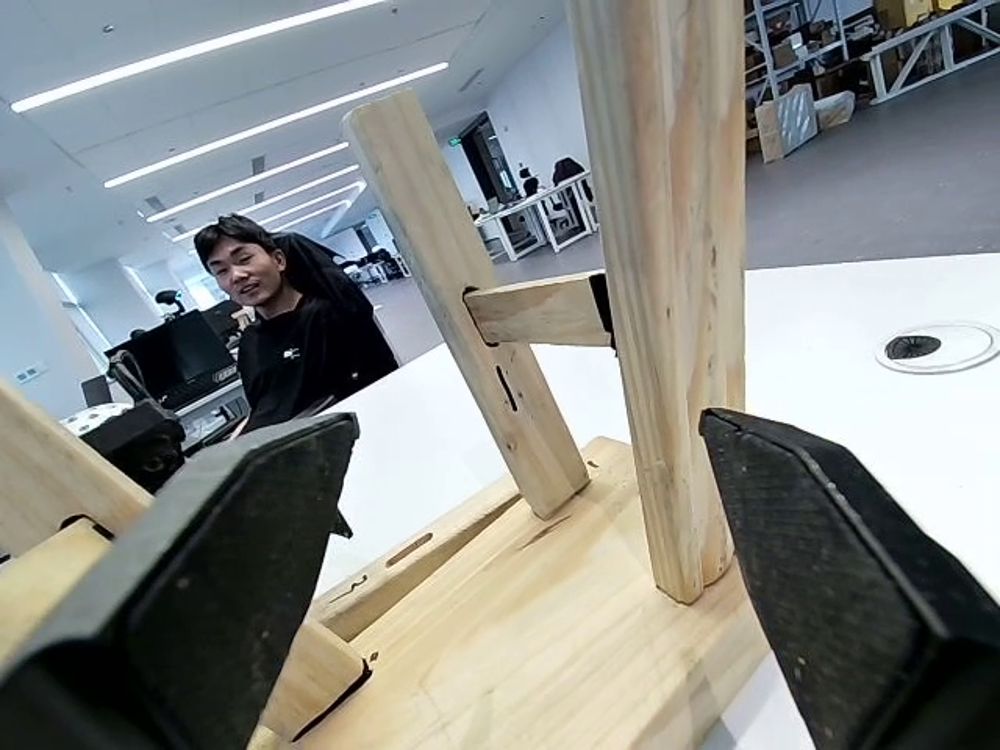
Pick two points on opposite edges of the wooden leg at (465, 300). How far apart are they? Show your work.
Real span ≈ 19.8 cm
Edges: (376, 103), (559, 506)
Span in the image = √((559 − 376)² + (506 − 103)²) = 443 px
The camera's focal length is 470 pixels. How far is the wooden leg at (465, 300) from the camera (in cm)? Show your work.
Depth = focal length × real span ÷ span in the image = 470 × 19.8 ÷ 443 = 21.0 cm
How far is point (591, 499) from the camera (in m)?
0.242
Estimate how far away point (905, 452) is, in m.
0.218
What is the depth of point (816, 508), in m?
0.063
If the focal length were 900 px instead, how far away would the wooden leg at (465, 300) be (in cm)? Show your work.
Depth = focal length × real span ÷ span in the image = 900 × 19.8 ÷ 443 = 40.2 cm
